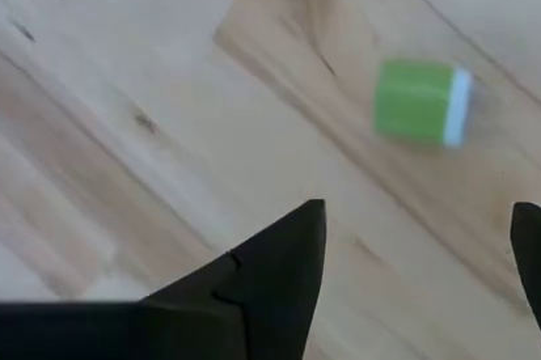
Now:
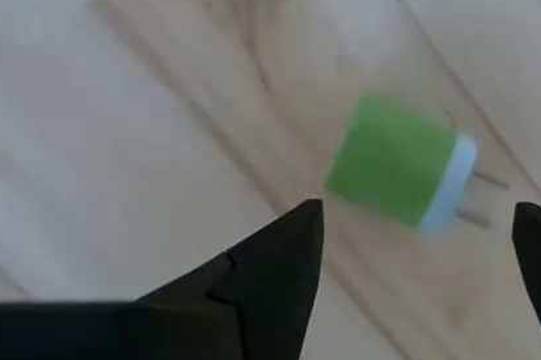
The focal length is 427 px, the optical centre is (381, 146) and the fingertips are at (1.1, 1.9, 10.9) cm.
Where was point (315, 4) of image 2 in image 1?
[351, 5]
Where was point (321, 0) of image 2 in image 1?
[355, 1]
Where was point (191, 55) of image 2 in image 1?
[276, 57]
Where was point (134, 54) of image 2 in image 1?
[240, 63]
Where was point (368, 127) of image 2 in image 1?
[390, 78]
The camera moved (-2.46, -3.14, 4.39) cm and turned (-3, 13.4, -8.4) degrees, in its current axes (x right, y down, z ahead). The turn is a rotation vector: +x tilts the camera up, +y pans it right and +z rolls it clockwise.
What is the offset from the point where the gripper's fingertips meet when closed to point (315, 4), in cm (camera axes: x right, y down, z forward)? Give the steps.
Match in image 1: (351, 5)
Lens distortion: small
Without the rotation = (351, 5) rotated by (3, -13.4, 8.4) degrees = (270, -37)
Shift in x = 270 - 315 = -45 px
Pixels from centre = 270 - 381 = -111 px
Depth = (focal length * move right - pixels from centre * move ahead) / shift = (427 * (-2.46) - (-111) * 4.39) / (-45) = (-1050.42 - (-487.29)) / (-45) = -563.13 / (-45) = 12.5 cm
Right of the camera = (x - centre x) * depth / focal length = (315 - 381) * 12.5 / 427 = -1.9 cm
Down from the camera = (y - centre y) * depth / focal length = (4 - 146) * 12.5 / 427 = -4.2 cm
Offset = (right, down, depth) - fingertips = (-1.9, -4.2, 12.5) - (1.1, 1.9, 10.9) = (-3.0, -6.1, 1.6) cm
Between the fingers? no
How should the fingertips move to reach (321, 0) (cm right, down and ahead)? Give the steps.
Match in image 1: (355, 1)
Lens distortion: small
Without the rotation = (355, 1) rotated by (3, -13.4, 8.4) degrees = (275, -40)
Shift in x = 275 - 321 = -46 px
Pixels from centre = 275 - 381 = -106 px
Depth = (focal length * move right - pixels from centre * move ahead) / shift = (427 * (-2.46) - (-106) * 4.39) / (-46) = (-1050.42 - (-465.34)) / (-46) = -585.08 / (-46) = 12.7 cm
Right of the camera = (x - centre x) * depth / focal length = (321 - 381) * 12.7 / 427 = -1.8 cm
Down from the camera = (y - centre y) * depth / focal length = (0 - 146) * 12.7 / 427 = -4.3 cm
Offset = (right, down, depth) - fingertips = (-1.8, -4.3, 12.7) - (1.1, 1.9, 10.9) = (-2.9, -6.2, 1.8) cm
Between the fingers? no
